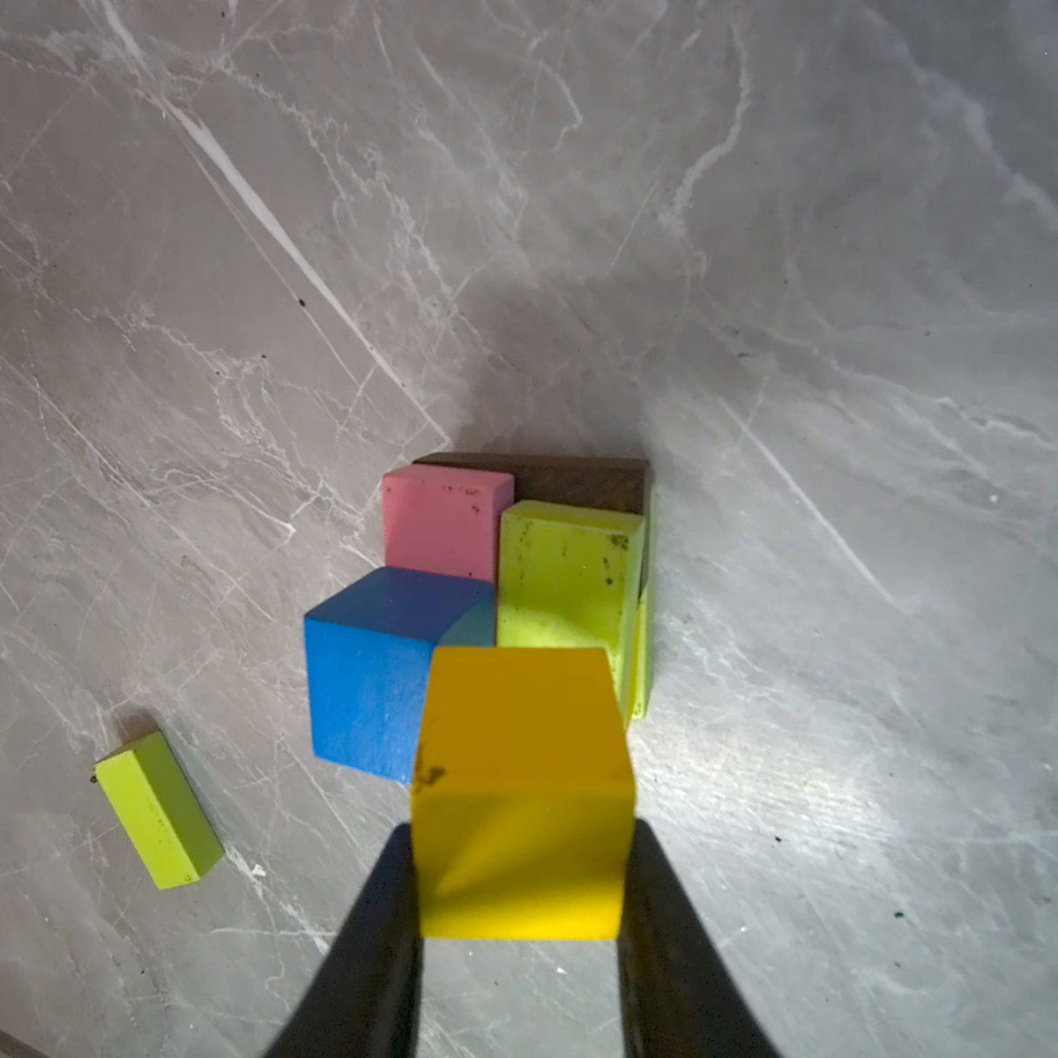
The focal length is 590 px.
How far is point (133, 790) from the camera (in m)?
0.251
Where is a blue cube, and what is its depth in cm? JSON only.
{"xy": [378, 629], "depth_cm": 11.2}
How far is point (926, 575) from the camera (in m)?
0.145
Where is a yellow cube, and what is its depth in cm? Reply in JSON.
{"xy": [525, 773], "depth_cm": 8.0}
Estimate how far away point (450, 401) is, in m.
0.177
